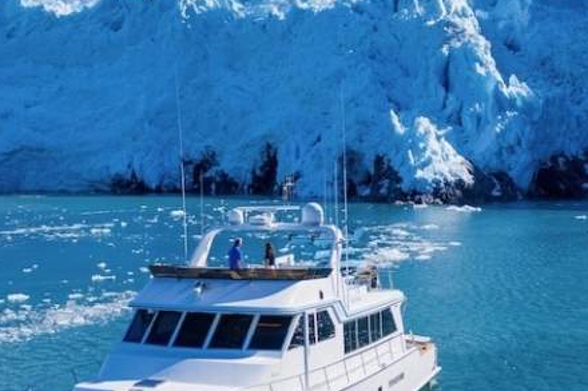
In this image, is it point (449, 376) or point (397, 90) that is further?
point (397, 90)

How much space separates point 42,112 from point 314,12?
827 inches

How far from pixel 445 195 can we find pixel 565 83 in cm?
1120

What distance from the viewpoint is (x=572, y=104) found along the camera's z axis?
59655 mm

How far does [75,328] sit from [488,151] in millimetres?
38185

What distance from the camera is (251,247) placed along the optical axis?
36.5 m

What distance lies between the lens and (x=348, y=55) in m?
59.6

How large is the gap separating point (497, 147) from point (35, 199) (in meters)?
32.4

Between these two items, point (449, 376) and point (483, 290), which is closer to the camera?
point (449, 376)

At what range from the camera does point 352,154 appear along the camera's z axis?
59675 millimetres

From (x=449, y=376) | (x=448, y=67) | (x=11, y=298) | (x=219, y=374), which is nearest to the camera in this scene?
(x=219, y=374)

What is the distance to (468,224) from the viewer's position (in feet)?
154

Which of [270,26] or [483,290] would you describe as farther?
[270,26]

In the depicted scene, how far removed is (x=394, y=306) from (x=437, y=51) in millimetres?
41931

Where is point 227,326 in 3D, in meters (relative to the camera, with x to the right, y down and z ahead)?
(-1.03, 2.06, 14.54)

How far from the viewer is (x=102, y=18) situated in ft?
219

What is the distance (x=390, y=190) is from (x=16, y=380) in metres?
41.9

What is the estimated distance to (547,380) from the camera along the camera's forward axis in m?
18.6

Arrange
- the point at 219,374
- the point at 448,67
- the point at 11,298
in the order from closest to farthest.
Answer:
1. the point at 219,374
2. the point at 11,298
3. the point at 448,67

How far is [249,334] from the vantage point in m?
14.4

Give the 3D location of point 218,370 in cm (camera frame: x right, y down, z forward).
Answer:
(-113, 264, 1394)

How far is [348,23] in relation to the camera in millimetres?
60457

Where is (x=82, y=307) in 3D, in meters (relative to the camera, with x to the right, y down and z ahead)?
(-6.10, 3.24, 26.83)
